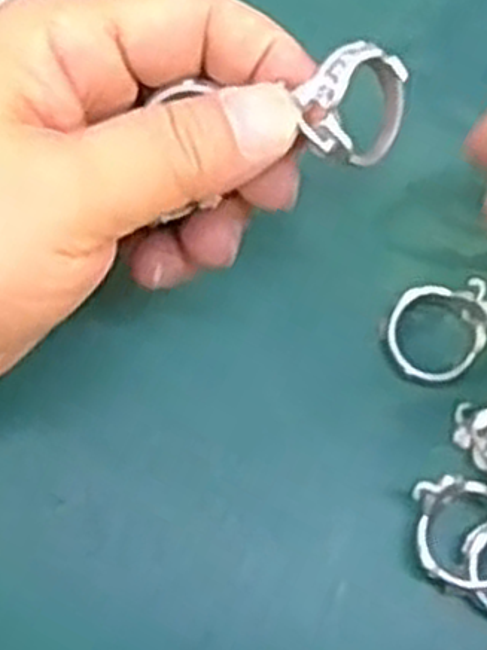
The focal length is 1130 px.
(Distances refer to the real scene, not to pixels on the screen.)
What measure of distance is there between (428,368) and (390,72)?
8.9 centimetres

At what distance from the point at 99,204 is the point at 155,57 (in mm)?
39

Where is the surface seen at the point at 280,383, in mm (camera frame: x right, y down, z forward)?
(10, 15, 303)

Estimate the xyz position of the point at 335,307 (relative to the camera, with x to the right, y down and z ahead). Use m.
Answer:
(0.025, -0.005, 0.310)

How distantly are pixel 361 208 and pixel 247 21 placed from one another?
9.3 centimetres

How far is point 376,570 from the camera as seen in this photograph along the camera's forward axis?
11.52 inches

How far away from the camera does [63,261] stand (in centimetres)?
21.7

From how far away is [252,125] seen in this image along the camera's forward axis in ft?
0.751

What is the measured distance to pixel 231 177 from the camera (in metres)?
0.230

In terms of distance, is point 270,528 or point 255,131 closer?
point 255,131

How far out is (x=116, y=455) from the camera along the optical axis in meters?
0.291

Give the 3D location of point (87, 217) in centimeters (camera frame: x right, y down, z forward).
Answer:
(-3.0, -2.1, 21.5)

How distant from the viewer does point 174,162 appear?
0.222 metres

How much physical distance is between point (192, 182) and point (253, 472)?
9.7 cm

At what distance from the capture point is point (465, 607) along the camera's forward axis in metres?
0.291

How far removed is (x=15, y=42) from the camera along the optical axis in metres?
0.224

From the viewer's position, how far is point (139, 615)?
0.284 metres

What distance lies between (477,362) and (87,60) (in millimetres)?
137

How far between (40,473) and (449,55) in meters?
0.164
